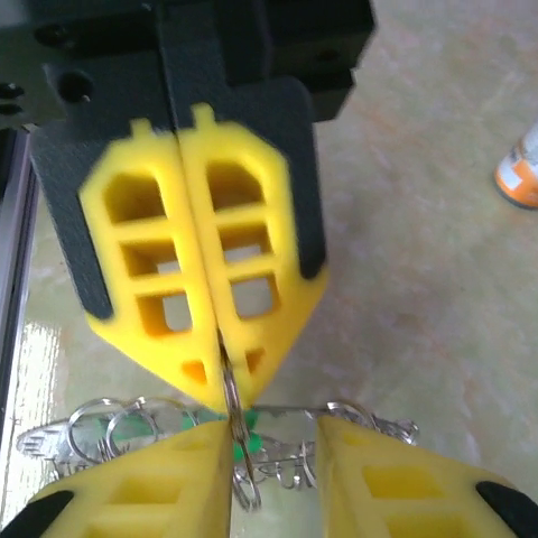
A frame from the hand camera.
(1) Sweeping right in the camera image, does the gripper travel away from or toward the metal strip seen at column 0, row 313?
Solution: Away from
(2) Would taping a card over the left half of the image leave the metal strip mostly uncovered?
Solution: No
